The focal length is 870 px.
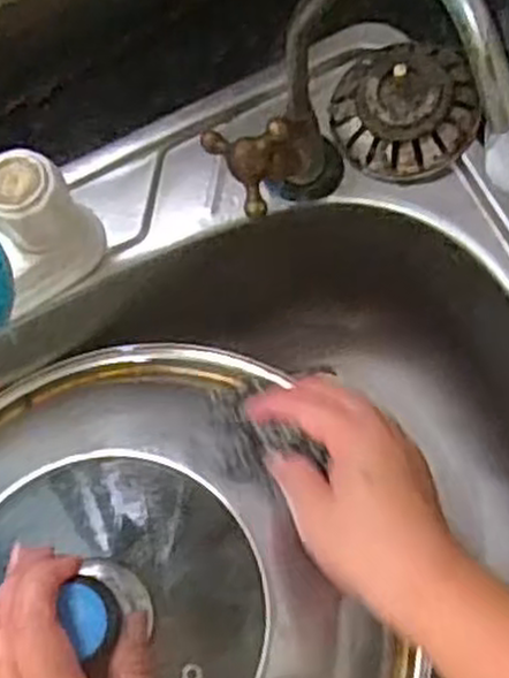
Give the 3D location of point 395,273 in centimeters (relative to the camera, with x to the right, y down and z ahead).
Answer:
(9.1, -4.2, 56.2)

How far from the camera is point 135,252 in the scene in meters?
0.48

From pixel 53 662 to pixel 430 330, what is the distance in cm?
31.4

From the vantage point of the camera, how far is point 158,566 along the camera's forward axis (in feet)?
1.65

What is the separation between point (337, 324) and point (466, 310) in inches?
3.43

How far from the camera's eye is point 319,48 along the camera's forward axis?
49.1cm

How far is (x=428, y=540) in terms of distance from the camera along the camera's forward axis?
34.0 cm

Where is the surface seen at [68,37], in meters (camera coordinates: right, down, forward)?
(-0.102, -0.166, 0.508)

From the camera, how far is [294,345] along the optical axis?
0.59 metres

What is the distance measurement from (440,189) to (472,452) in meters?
0.18

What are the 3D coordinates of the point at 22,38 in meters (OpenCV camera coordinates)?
(-0.124, -0.161, 0.496)

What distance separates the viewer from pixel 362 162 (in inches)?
18.29

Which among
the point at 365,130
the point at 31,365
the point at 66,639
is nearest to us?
the point at 66,639

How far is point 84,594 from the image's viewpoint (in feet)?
1.21

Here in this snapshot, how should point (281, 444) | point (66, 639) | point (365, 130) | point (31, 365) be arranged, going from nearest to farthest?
point (66, 639), point (281, 444), point (365, 130), point (31, 365)

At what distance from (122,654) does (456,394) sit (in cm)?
27.9

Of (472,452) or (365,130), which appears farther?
(472,452)

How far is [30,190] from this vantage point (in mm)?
408

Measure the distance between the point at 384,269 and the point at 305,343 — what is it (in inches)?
2.84

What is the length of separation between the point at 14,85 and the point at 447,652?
0.38 meters

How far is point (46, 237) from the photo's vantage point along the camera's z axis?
42.4cm

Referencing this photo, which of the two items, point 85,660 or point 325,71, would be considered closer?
point 85,660

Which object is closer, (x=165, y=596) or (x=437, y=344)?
(x=165, y=596)
